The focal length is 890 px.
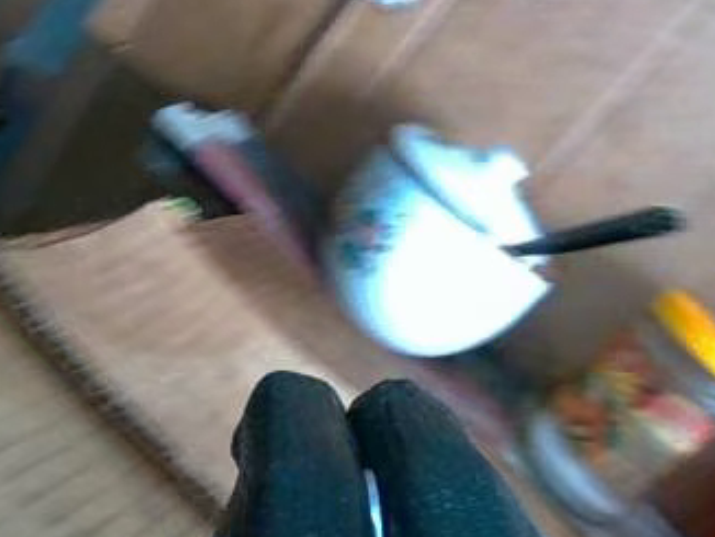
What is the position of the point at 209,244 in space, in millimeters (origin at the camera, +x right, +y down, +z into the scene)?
(-68, -11, 402)

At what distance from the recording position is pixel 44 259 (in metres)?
0.28

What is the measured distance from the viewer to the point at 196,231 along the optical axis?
400 millimetres

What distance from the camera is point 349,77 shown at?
54.8cm

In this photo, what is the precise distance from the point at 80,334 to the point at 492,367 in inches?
12.92

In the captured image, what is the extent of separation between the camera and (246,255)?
422 mm

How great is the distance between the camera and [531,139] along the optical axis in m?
0.53

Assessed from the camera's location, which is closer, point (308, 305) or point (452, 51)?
point (308, 305)

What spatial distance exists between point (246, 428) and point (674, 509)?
0.49 m

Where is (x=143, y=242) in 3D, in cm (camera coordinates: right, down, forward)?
(-8.2, -1.0, 33.5)

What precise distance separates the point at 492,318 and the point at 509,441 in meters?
0.07

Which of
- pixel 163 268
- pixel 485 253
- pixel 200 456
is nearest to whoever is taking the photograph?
pixel 200 456

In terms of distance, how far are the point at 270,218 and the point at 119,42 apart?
17.9cm

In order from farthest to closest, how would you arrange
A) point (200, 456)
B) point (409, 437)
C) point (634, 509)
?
point (634, 509)
point (200, 456)
point (409, 437)

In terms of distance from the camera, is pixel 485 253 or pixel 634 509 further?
pixel 634 509

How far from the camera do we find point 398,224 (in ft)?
1.41

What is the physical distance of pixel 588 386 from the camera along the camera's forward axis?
1.518 feet

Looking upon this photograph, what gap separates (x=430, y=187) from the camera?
427mm

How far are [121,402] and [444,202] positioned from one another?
0.713 feet

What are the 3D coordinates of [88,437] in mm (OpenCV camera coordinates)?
(-74, 47, 239)

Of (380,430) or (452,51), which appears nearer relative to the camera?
(380,430)

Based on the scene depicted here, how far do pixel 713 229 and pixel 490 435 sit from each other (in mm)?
168

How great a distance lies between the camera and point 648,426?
44.0cm
